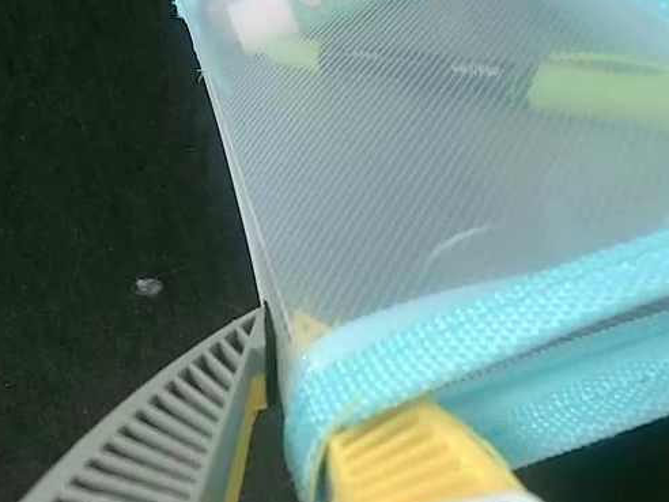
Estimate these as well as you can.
Point (248, 282) and point (159, 460) differ in depth, and the closer of them is point (159, 460).
Between point (140, 253) and point (589, 381), the distance is 0.24 m.
Between point (93, 2) and point (589, 381), the one more in the foreground is point (589, 381).
Going straight from point (222, 181) to point (76, 302) covers 0.10 m.
